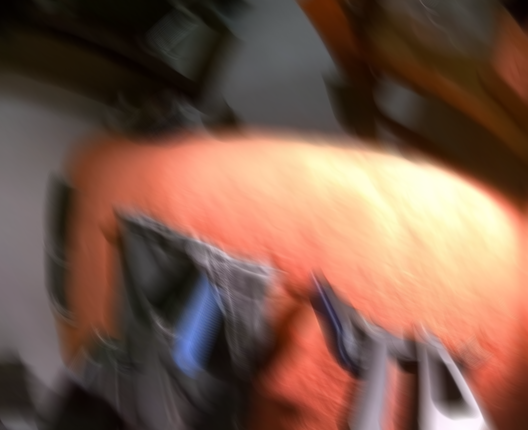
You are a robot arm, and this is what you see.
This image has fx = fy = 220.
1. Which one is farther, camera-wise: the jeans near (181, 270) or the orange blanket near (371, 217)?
jeans
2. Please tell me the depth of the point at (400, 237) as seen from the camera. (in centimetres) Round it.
11
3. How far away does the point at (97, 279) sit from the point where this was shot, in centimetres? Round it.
34
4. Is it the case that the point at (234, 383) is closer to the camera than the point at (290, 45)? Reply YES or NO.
YES
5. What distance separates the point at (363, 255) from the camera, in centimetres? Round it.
12
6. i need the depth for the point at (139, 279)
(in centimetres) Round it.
21
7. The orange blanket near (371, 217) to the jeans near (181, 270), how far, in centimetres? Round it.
16
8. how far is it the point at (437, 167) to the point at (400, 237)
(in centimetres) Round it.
7
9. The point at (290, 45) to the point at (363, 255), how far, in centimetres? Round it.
103
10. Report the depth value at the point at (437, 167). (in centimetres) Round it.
12
